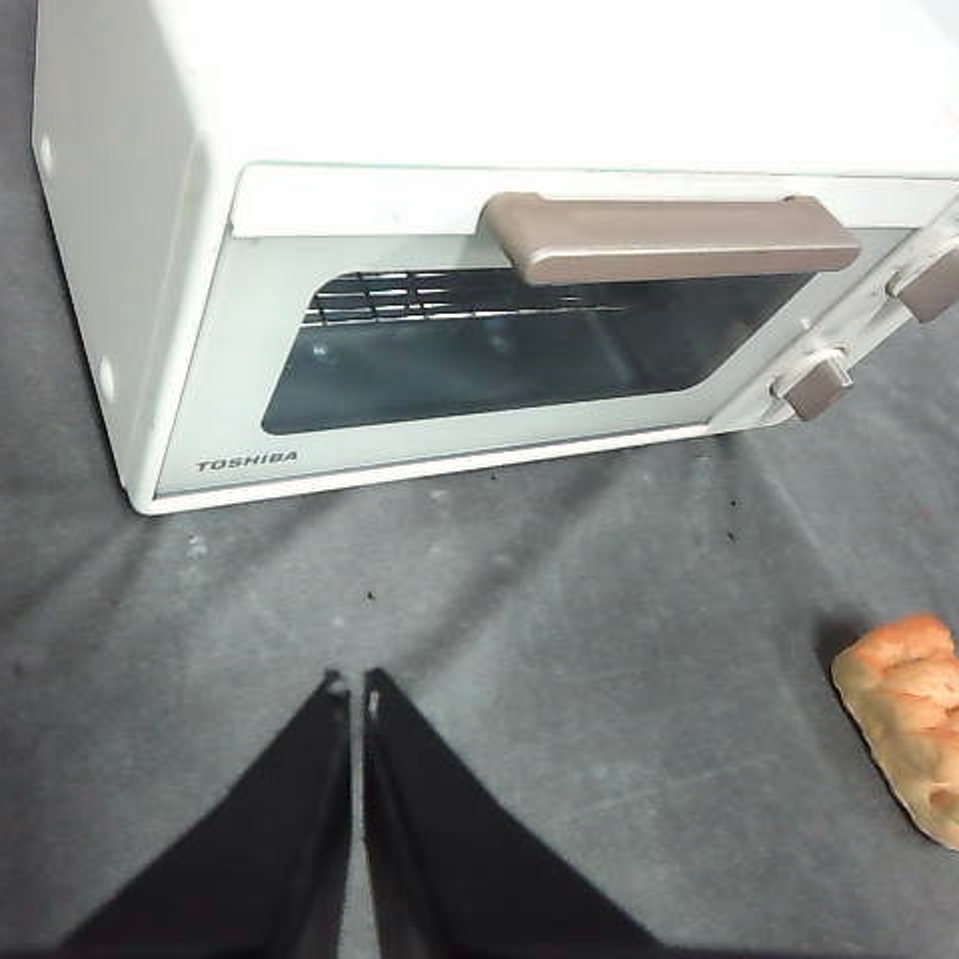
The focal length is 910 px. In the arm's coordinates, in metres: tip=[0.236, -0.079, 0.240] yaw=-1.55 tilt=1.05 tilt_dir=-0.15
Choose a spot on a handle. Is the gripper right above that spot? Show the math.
Handle: at (558, 240)
Going straight down, the gripper lands: below the image
Gap right in the image ≈ 0.061 m
Gap up in the image ≈ 0.142 m
Image right, in the arm's axes = (cos(yaw), sin(yaw)) = (cos(-1.55), sin(-1.55)) = (0.021, -1.000)
Image up, in the arm's axes = (-sin(yaw), cos(yaw)) = (1.000, 0.021)
Move = gap right × image right + gap up × image up = 0.061 × (0.021, -1.000) + 0.142 × (1.000, 0.021) = (0.143, -0.058) m
Goal = tip + move = (0.236, -0.079) + (0.143, -0.058) = (0.379, -0.137) m
Distance to move = √(0.143² + (-0.058)²) = 0.154 m
Lined up (within 0.02 m)? 0.154 ≥ 0.02, so no
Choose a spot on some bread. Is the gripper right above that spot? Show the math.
Bread: at (906, 684)
Going straight down, the gripper lands: below the image
Gap right in the image ≈ 0.321 m
Gap up in the image ≈ 0.126 m
Image right, in the arm's axes = (cos(yaw), sin(yaw)) = (cos(-1.55), sin(-1.55)) = (0.021, -1.000)
Image up, in the arm's axes = (-sin(yaw), cos(yaw)) = (1.000, 0.021)
Move = gap right × image right + gap up × image up = 0.321 × (0.021, -1.000) + 0.126 × (1.000, 0.021) = (0.133, -0.318) m
Goal = tip + move = (0.236, -0.079) + (0.133, -0.318) = (0.369, -0.397) m
Distance to move = √(0.133² + (-0.318)²) = 0.345 m
Lined up (within 0.02 m)? 0.345 ≥ 0.02, so no
